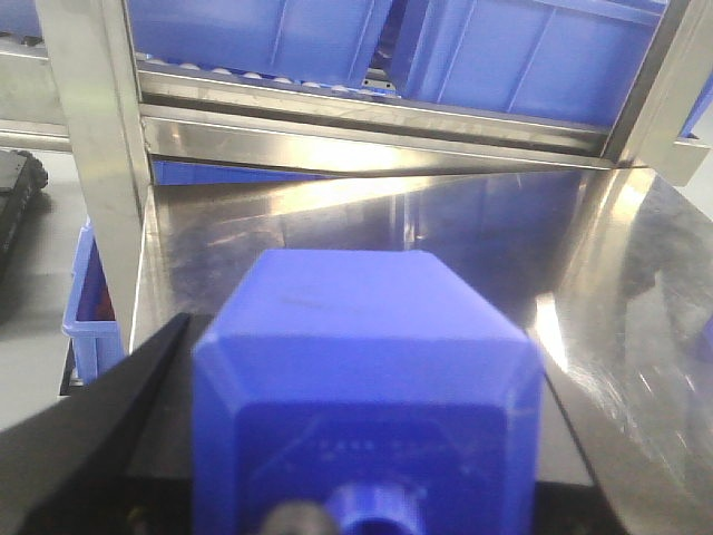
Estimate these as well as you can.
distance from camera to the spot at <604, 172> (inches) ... 27.4
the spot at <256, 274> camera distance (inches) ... 3.8
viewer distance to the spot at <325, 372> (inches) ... 2.7
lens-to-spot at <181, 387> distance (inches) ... 3.6
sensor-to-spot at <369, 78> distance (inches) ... 27.8
